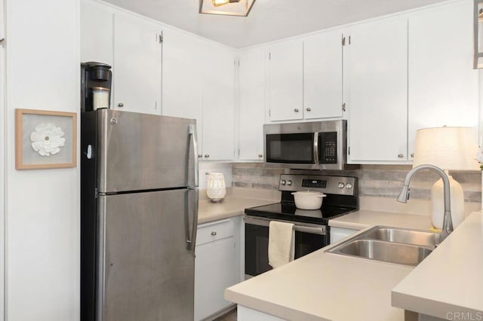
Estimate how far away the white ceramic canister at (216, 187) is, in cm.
344.7
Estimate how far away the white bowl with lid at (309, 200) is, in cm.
300.6
